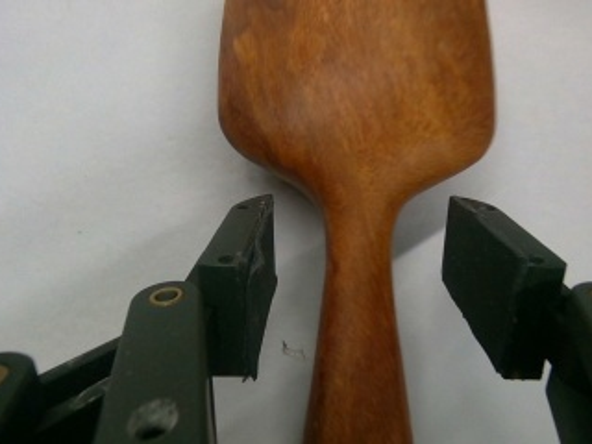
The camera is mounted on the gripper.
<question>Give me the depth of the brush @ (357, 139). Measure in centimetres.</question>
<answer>Around 10.2 cm.</answer>
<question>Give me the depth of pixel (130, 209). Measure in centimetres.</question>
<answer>Around 14.4 cm.</answer>
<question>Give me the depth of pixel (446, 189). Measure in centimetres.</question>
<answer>Around 14.8 cm.</answer>
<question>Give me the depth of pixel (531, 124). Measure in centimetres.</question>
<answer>Around 15.9 cm.</answer>
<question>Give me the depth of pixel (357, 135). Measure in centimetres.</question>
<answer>Around 10.2 cm.</answer>
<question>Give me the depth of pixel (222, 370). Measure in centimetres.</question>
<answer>Around 7.8 cm.</answer>
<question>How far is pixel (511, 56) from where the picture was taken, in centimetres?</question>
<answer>Around 17.5 cm.</answer>
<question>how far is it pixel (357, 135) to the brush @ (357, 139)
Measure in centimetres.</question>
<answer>Around 0.1 cm.</answer>
